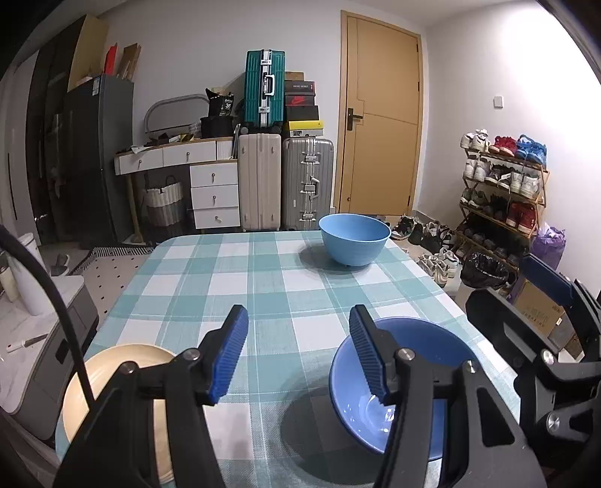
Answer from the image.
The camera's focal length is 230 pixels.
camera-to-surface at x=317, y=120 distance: 1.5 m
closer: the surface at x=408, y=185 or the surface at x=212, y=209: the surface at x=212, y=209
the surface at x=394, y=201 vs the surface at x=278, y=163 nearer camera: the surface at x=278, y=163
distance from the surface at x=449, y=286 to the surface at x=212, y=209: 1.7 m
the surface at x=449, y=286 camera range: 1.2 m
